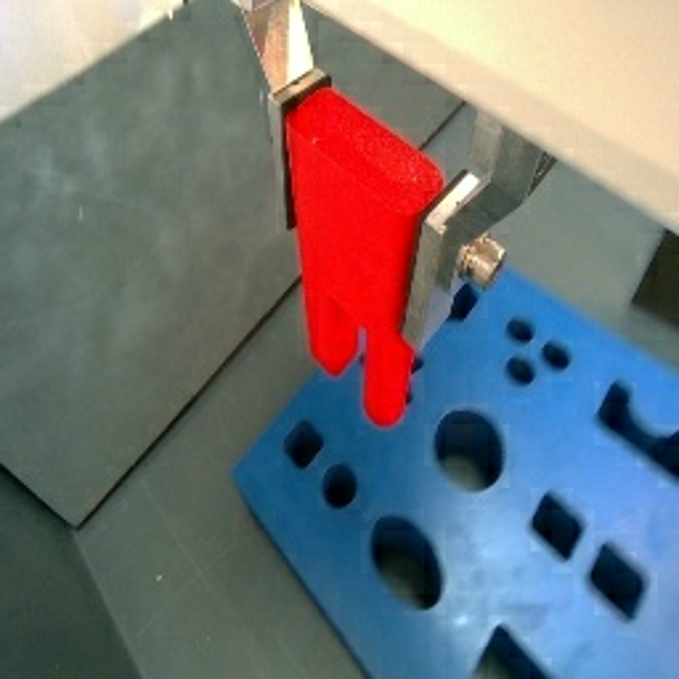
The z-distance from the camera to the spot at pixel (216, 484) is 32cm.
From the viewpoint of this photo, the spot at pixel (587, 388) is 27cm away.
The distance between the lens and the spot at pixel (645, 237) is 39cm.
